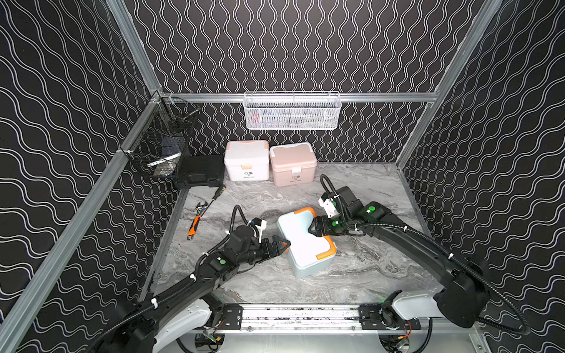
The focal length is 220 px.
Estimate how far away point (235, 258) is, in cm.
62.5
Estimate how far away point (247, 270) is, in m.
0.689
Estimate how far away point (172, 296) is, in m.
0.474
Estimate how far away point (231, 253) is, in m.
0.631
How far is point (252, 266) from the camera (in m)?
0.696
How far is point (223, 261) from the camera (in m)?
0.611
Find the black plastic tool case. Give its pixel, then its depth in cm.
(198, 169), 119.7 cm
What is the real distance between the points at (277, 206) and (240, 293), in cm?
40.7
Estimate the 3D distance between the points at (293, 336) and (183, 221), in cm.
65.7
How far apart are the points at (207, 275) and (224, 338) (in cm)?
31.9
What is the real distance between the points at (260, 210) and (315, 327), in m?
0.519
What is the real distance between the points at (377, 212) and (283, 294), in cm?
48.3
